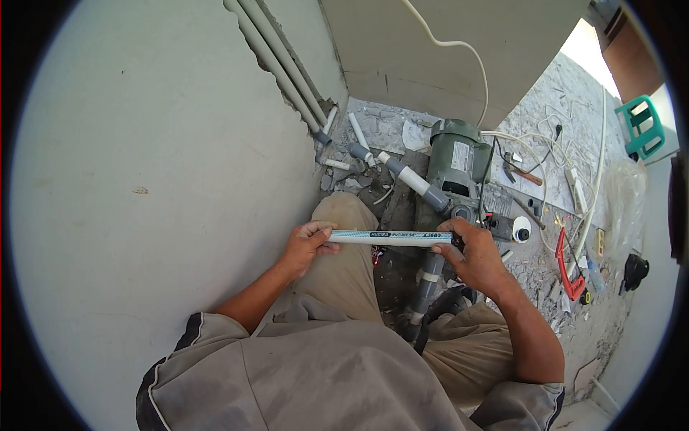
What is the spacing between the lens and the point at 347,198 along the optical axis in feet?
2.06

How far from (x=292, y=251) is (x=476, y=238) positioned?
327mm

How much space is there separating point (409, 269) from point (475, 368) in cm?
46.0

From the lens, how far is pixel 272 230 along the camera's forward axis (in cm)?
56.5

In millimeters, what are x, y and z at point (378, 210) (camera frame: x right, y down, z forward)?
(106, 7, 783)

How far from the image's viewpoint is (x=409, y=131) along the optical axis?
0.77 m

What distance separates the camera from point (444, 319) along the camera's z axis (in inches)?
23.44

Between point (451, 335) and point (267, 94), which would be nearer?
point (267, 94)

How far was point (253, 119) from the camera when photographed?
14.44 inches

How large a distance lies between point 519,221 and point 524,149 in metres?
0.33

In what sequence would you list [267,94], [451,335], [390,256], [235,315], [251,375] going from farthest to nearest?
[390,256], [451,335], [267,94], [235,315], [251,375]

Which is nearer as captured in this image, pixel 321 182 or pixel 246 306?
pixel 246 306

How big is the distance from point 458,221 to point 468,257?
0.06 metres

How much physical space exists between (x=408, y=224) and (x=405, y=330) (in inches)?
12.73

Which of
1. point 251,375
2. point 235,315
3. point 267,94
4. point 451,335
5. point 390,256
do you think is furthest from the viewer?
point 390,256

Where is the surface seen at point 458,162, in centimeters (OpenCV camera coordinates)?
(28.0, -11.6, 50.3)

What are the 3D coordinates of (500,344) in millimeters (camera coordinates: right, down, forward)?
(305, 273, 300)

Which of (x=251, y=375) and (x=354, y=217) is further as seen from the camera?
(x=354, y=217)

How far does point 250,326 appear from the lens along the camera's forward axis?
1.158 ft

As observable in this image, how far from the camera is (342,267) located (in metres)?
0.52

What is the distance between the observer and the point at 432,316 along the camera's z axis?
2.162 feet

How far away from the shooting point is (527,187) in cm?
66.4

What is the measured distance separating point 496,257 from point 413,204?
0.41 metres
